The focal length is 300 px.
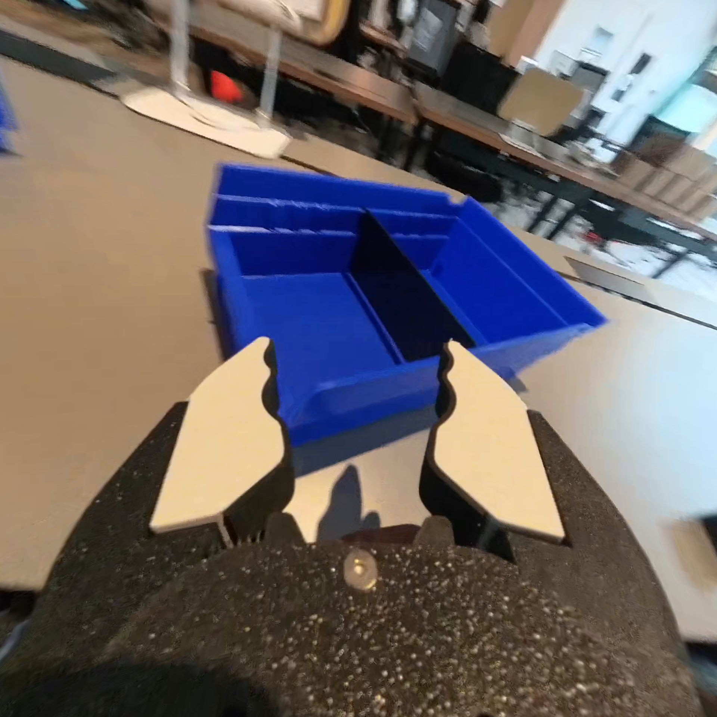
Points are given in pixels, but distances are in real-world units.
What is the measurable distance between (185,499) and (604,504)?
0.089 metres

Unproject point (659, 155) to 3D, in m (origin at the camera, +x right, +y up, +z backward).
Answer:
(1.845, 1.243, -1.845)

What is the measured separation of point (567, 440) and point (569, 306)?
0.148m

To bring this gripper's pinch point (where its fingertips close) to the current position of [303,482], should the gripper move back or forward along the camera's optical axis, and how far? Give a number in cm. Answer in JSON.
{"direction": "forward", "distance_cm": 6.1}

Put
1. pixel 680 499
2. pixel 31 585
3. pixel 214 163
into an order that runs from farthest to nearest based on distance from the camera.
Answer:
1. pixel 214 163
2. pixel 680 499
3. pixel 31 585

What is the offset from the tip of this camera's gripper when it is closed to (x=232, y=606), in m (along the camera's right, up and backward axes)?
(-0.018, -0.047, 0.099)

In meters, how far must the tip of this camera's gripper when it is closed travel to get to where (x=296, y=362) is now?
0.128

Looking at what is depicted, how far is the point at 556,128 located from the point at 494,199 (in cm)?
48.3

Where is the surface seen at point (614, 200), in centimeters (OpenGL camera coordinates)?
(157.6, 97.3, -185.1)

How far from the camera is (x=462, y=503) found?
65 mm

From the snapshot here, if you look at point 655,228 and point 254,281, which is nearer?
point 254,281

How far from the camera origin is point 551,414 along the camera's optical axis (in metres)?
0.348

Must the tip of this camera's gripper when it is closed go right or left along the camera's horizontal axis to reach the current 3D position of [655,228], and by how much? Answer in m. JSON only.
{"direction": "right", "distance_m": 1.843}

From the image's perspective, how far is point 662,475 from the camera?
1.115ft

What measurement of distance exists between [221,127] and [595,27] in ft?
25.219

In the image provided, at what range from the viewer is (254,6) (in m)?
0.443

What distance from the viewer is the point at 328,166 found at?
0.554 meters

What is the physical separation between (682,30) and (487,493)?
8422 mm

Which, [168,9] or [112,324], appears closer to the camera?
[112,324]

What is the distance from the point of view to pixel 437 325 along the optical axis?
10.09 inches

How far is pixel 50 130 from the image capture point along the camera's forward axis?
36.3 cm

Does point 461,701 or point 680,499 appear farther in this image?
point 680,499

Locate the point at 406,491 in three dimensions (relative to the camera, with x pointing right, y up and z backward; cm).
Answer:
(3.5, -9.8, -22.2)

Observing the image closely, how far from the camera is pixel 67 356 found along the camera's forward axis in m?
0.207

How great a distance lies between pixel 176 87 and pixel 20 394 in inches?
23.09

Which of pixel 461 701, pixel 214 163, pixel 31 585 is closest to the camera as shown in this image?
pixel 461 701

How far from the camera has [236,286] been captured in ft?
0.723
